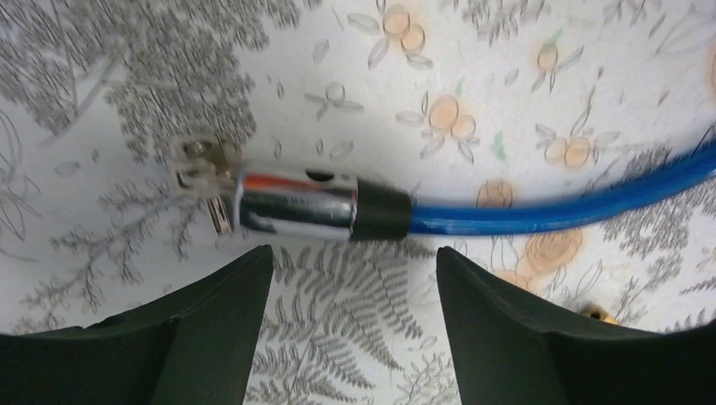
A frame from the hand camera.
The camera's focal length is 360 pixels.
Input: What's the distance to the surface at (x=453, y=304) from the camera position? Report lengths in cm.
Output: 12.3 centimetres
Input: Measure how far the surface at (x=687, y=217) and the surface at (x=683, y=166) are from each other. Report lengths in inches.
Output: 1.2 inches
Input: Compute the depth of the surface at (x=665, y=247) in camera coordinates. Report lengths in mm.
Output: 174 millimetres
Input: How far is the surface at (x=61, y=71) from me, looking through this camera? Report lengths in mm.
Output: 118 millimetres
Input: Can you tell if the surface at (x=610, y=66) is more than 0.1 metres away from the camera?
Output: yes
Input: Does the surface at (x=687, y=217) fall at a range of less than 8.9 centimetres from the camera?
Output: no
